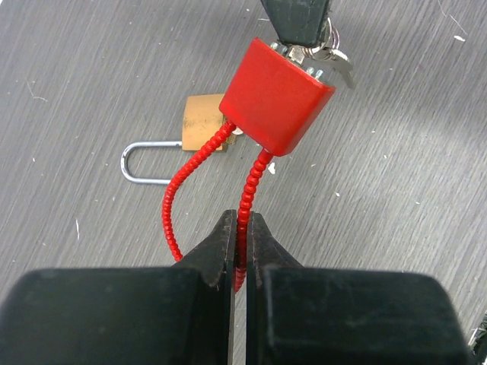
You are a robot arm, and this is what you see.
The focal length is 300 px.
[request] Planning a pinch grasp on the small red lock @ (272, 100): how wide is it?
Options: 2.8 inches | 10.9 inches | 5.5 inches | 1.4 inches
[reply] 1.4 inches
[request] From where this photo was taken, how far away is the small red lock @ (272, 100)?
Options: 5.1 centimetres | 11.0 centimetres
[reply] 11.0 centimetres
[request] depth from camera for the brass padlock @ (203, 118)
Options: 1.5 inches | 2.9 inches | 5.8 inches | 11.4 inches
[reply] 11.4 inches
